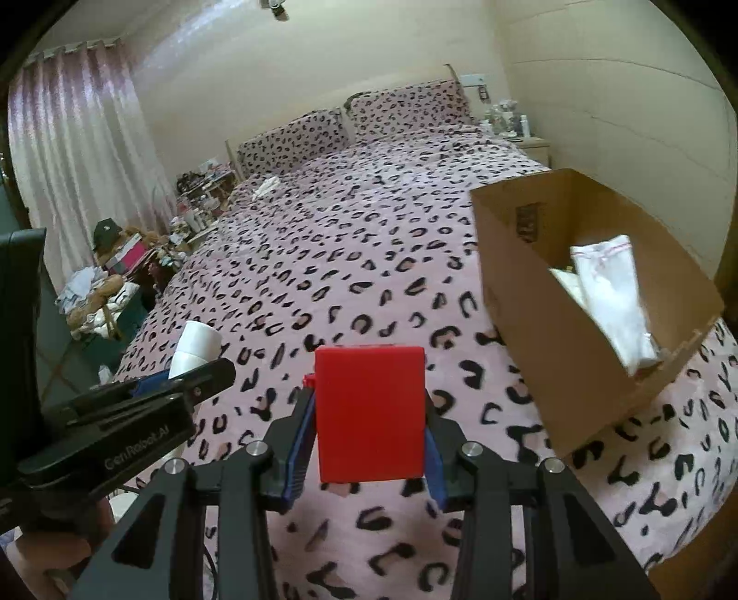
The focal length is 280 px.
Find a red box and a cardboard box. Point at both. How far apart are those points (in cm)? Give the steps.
Red box: at (370, 390), depth ≈ 9.3 cm
Cardboard box: at (529, 219), depth ≈ 26.7 cm
Offset across the image ≈ 23.0 cm
Depth offset = 26.7 - 9.3 = 17.4 cm
Straight-line distance = √(offset across the image² + depth offset²) = √(23.0² + 17.4²) = 28.8 cm
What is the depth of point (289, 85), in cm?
135.1
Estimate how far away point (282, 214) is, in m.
0.937
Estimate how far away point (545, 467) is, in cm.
6.0
